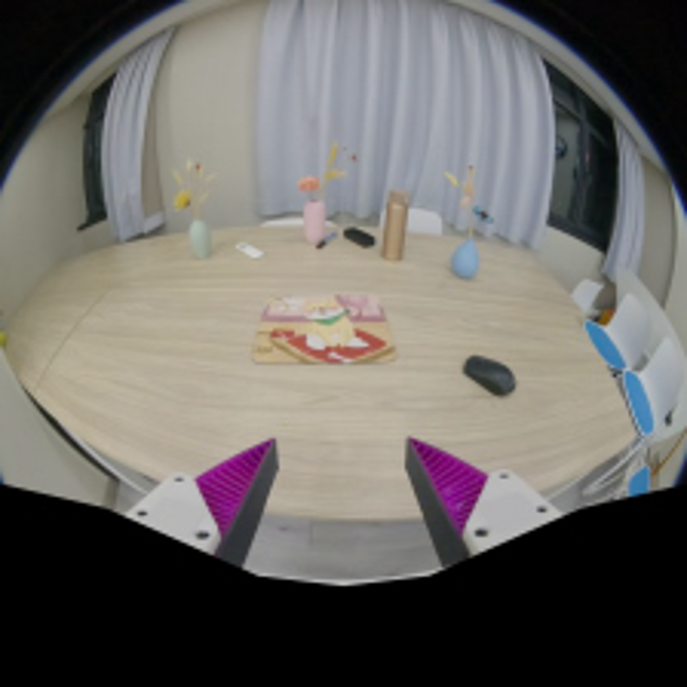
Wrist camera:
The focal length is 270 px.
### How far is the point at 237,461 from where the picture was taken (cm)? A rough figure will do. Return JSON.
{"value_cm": 12}

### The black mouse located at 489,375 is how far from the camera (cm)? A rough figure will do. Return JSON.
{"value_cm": 42}

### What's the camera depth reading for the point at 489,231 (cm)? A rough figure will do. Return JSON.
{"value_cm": 127}

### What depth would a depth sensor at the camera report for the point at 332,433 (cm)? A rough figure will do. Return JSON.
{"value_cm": 36}

